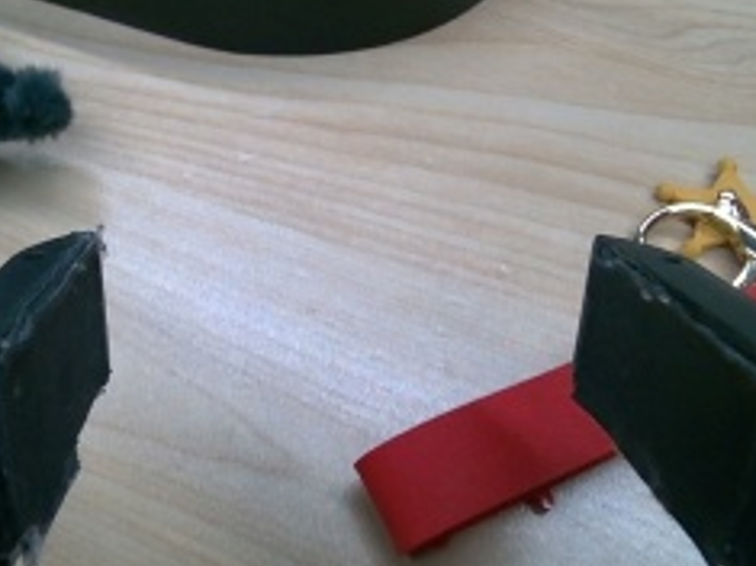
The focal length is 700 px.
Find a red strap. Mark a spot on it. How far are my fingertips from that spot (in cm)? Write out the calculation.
Where the fingertips would meet: at (340, 294), depth ~ 11.2 cm
Red strap: at (477, 461), depth ~ 11.2 cm
Forward = object depth - fingertip depth = 11.2 - 11.2 = 0.0 cm
Right of the fingertips ~ 2.2 cm
Down from the fingertips ~ 2.7 cm
Straight-line distance = sqrt(forward**2 + right**2 + down**2) = sqrt(0.0**2 + 2.2**2 + 2.7**2) = 3.5 cm
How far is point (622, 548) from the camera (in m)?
0.12
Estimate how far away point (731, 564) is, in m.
0.07
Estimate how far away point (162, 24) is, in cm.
19.1
